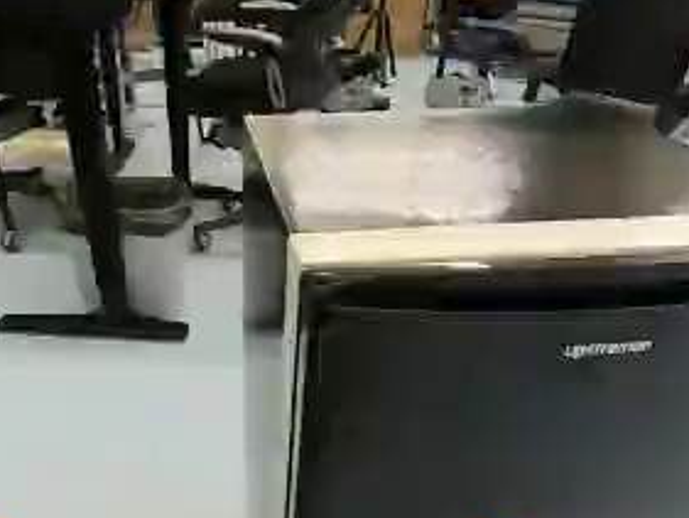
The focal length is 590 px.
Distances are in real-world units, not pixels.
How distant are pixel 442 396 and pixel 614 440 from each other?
180mm

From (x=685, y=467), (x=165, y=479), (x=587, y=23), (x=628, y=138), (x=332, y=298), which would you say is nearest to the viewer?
(x=332, y=298)

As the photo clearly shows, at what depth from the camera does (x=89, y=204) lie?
1.36m

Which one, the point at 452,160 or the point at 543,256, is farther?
the point at 452,160

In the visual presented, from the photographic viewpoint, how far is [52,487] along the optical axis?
106.5cm

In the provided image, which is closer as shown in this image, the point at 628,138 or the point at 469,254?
the point at 469,254

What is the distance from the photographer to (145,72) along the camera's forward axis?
13.356ft

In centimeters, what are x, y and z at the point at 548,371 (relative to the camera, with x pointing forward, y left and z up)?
(46.8, -15.3, -8.7)

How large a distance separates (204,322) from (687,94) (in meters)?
3.42

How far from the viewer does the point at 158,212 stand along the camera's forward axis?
1.57 meters

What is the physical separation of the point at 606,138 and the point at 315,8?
135.0 centimetres

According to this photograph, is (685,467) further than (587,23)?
No

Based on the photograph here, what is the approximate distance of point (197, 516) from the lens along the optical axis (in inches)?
41.52

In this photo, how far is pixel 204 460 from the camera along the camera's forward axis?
1199mm

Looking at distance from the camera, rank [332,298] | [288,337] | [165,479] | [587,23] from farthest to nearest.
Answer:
[587,23]
[165,479]
[288,337]
[332,298]

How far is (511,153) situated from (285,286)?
0.31m

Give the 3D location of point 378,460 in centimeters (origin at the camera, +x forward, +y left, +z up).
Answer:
(47.5, -3.0, -16.5)

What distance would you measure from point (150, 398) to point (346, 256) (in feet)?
3.58

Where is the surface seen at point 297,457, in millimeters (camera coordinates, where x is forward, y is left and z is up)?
(460, 36, -160)

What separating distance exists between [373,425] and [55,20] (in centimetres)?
112.0

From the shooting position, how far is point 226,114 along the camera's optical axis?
6.418 feet

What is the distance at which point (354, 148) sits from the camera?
25.43 inches

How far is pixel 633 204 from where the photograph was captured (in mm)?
562
